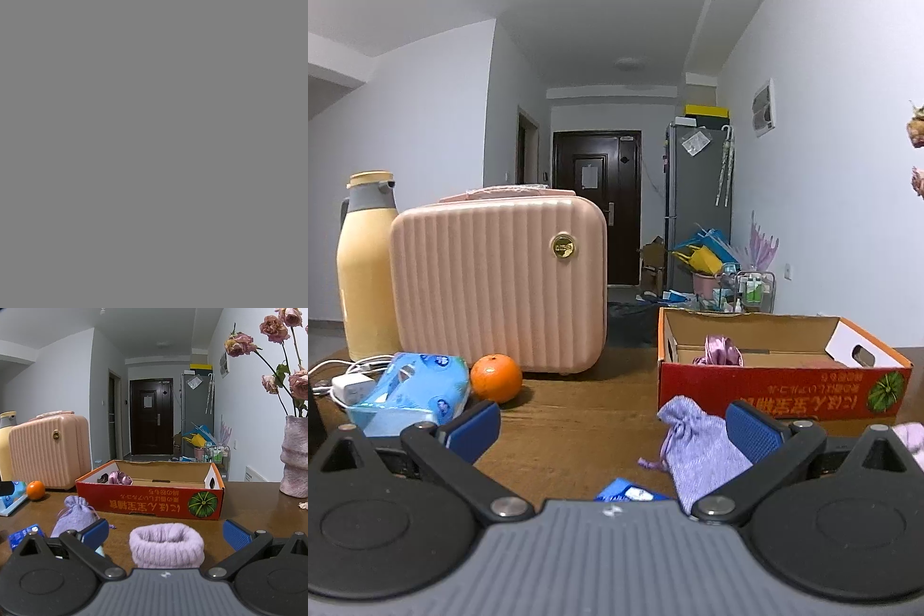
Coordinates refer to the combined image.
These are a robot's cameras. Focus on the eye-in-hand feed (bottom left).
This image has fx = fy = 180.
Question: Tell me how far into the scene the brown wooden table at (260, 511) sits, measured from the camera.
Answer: 0.351 m

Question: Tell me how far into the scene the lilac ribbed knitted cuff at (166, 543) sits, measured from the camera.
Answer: 0.200 m

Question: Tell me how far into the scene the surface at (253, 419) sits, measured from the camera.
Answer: 1.228 m

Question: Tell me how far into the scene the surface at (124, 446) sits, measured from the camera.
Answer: 4.570 m

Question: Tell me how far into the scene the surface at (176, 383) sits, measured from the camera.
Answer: 4.444 m

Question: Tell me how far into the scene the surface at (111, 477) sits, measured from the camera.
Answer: 0.432 m

